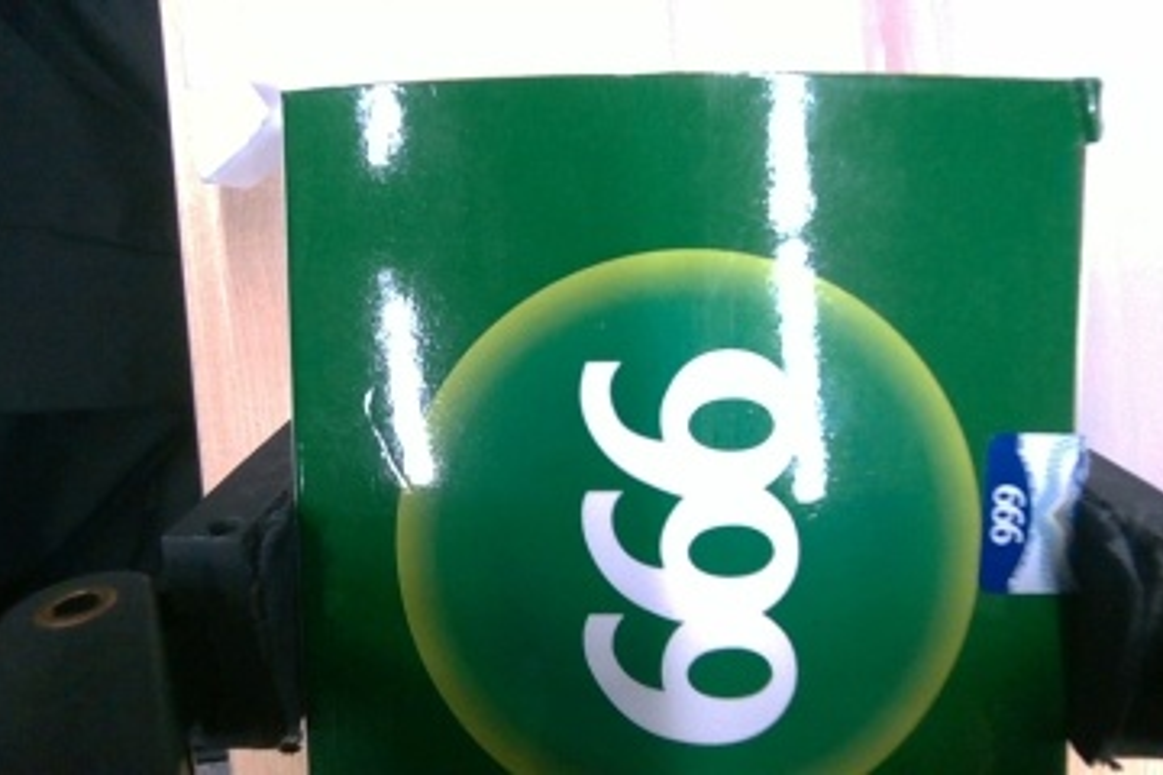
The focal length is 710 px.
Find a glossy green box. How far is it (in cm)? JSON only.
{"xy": [683, 298], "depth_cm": 6.6}
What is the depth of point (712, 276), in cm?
6.6
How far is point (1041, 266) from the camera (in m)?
0.07
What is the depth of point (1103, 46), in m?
0.26
